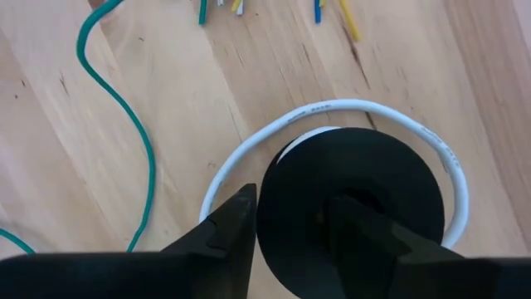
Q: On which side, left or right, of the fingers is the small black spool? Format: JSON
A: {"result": "right"}
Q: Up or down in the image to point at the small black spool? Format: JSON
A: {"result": "up"}
